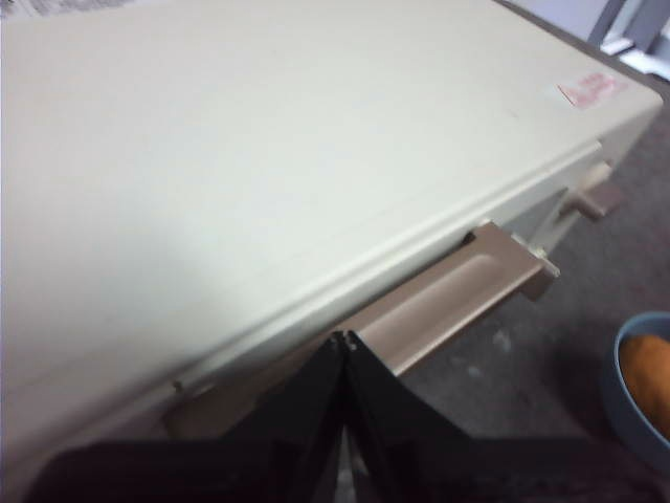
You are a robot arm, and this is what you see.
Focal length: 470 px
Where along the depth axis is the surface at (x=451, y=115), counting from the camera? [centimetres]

approx. 20.9 cm

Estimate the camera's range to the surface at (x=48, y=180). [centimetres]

approx. 15.1 cm

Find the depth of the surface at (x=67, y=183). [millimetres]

approx. 152 mm

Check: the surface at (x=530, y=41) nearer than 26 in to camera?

yes

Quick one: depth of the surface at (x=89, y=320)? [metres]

approx. 0.122 m

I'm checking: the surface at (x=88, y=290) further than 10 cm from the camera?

yes

